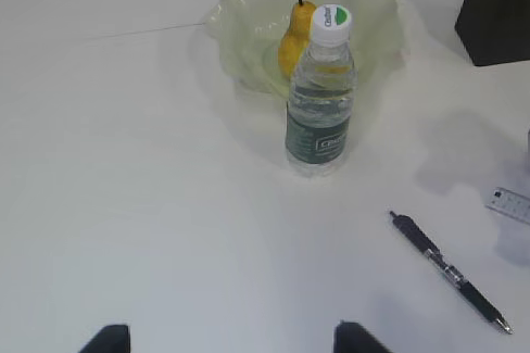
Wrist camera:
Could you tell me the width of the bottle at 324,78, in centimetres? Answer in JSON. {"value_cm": 5.6}
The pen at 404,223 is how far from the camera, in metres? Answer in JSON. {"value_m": 0.510}
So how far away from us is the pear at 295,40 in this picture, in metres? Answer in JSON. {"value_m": 0.582}
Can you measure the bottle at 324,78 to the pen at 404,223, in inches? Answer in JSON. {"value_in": 6.4}
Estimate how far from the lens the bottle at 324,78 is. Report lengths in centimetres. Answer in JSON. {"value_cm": 44.9}
